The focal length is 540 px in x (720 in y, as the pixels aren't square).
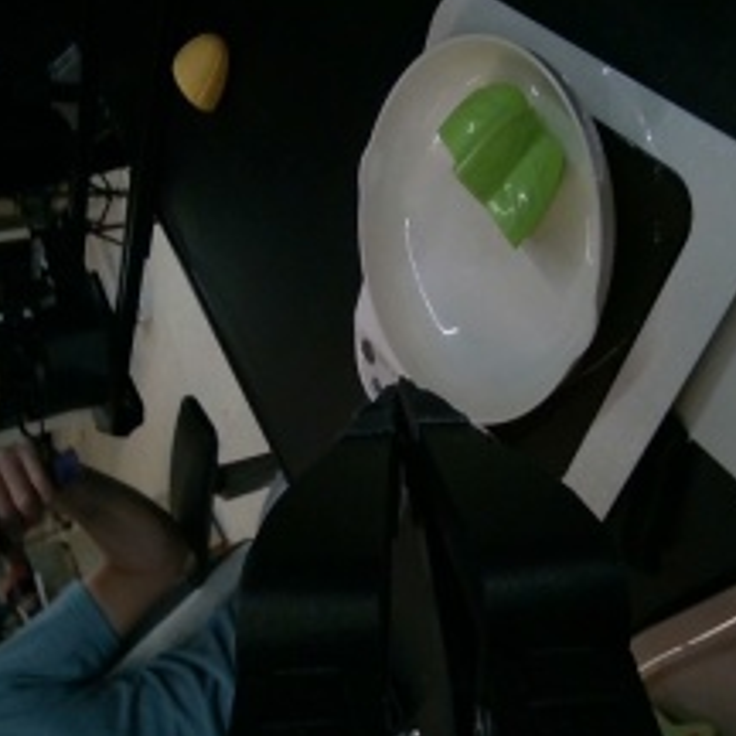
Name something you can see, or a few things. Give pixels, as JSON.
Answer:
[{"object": "white tray", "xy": [512, 253]}]

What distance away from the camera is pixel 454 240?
25.3 centimetres

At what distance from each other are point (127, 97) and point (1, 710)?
1.694ft

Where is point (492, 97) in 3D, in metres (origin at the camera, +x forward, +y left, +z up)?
(0.204, -0.048, 0.079)

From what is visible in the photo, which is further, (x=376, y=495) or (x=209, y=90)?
(x=209, y=90)

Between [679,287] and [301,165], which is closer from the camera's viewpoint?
[679,287]

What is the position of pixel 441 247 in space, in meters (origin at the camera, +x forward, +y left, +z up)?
(0.258, -0.035, 0.044)

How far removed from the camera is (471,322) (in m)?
0.251

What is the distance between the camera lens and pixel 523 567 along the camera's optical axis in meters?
0.072

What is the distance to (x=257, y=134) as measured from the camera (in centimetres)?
42.7

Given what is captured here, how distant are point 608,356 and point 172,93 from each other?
0.475 meters

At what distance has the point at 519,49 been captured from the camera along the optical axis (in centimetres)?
19.3

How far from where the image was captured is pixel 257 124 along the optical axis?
42.5 centimetres

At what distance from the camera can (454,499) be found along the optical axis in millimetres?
87

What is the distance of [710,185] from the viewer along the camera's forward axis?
0.176 metres

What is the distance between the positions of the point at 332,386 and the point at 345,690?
1.063 feet

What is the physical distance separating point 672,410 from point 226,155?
381 mm

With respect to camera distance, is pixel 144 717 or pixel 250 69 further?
pixel 144 717
